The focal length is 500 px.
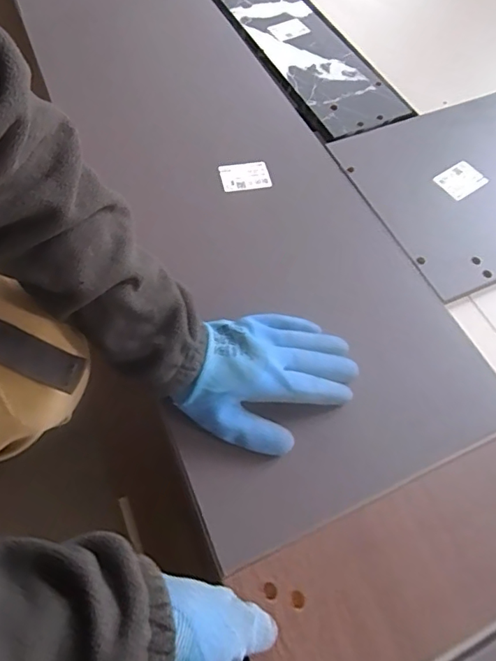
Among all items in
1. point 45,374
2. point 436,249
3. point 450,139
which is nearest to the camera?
point 45,374

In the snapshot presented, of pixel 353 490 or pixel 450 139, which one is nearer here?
pixel 353 490

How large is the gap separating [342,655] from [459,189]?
49.4 cm

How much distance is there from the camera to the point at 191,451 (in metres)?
0.474

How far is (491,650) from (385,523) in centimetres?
9.9

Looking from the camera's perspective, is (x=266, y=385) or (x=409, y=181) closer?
(x=266, y=385)

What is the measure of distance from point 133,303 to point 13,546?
0.176 meters

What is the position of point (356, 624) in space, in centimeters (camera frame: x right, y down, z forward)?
(7.5, 20.6, 46.0)

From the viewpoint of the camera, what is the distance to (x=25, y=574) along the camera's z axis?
34.7 centimetres

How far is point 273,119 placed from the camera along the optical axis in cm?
66.8

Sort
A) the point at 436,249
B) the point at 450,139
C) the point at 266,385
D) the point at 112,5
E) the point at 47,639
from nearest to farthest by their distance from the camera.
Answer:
1. the point at 47,639
2. the point at 266,385
3. the point at 436,249
4. the point at 450,139
5. the point at 112,5

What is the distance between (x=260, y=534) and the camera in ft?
1.538

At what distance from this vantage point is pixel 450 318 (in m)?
0.579

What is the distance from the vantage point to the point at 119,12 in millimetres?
734

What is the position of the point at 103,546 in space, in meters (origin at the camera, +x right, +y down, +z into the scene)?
(-0.098, 0.133, 0.366)

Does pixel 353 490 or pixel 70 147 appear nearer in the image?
pixel 70 147

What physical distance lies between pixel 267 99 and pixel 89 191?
17.25 inches

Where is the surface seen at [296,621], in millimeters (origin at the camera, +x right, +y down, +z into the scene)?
(30, 204, 451)

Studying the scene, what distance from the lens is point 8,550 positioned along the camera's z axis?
356 mm

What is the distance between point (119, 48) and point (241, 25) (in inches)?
8.26

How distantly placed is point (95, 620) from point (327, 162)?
0.520 metres

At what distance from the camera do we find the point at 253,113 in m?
0.682

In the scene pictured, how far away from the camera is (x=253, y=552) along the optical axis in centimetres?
46.2
